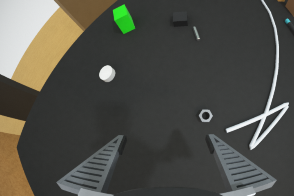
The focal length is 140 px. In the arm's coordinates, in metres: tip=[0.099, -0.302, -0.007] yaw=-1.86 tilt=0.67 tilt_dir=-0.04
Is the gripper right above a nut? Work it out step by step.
Nut: at (207, 112)
Where the gripper would land if lowered vertically: (176, 138)
Error right in the image ≈ 0.042 m
Error up in the image ≈ 0.032 m
Image right, in the arm's axes = (cos(yaw), sin(yaw)) = (cos(-1.86), sin(-1.86)) = (-0.285, -0.958)
Image up, in the arm's axes = (-sin(yaw), cos(yaw)) = (0.958, -0.285)
Move = error right × image right + error up × image up = 0.042 × (-0.285, -0.958) + 0.032 × (0.958, -0.285) = (0.019, -0.049) m
New position = tip + move = (0.099, -0.302) + (0.019, -0.049) = (0.118, -0.351) m
Length of the move = √(0.019² + (-0.049)²) = 0.053 m
Lined up (within 0.02 m)? 0.053 ≥ 0.02, so no
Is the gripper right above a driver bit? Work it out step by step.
Driver bit: at (196, 33)
Where the gripper would land if lowered vertically: (176, 138)
Error right in the image ≈ 0.041 m
Error up in the image ≈ 0.165 m
Image right, in the arm's axes = (cos(yaw), sin(yaw)) = (cos(-1.86), sin(-1.86)) = (-0.285, -0.958)
Image up, in the arm's axes = (-sin(yaw), cos(yaw)) = (0.958, -0.285)
Move = error right × image right + error up × image up = 0.041 × (-0.285, -0.958) + 0.165 × (0.958, -0.285) = (0.146, -0.086) m
New position = tip + move = (0.099, -0.302) + (0.146, -0.086) = (0.245, -0.388) m
Length of the move = √(0.146² + (-0.086)²) = 0.169 m
Lined up (within 0.02 m)? 0.169 ≥ 0.02, so no
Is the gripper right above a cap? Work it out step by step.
Cap: at (107, 73)
Where the gripper would land if lowered vertically: (176, 138)
Error right in the image ≈ -0.114 m
Error up in the image ≈ 0.104 m
Image right, in the arm's axes = (cos(yaw), sin(yaw)) = (cos(-1.86), sin(-1.86)) = (-0.285, -0.958)
Image up, in the arm's axes = (-sin(yaw), cos(yaw)) = (0.958, -0.285)
Move = error right × image right + error up × image up = -0.114 × (-0.285, -0.958) + 0.104 × (0.958, -0.285) = (0.132, 0.080) m
New position = tip + move = (0.099, -0.302) + (0.132, 0.080) = (0.231, -0.222) m
Length of the move = √(0.132² + 0.080²) = 0.154 m
Lined up (within 0.02 m)? 0.154 ≥ 0.02, so no
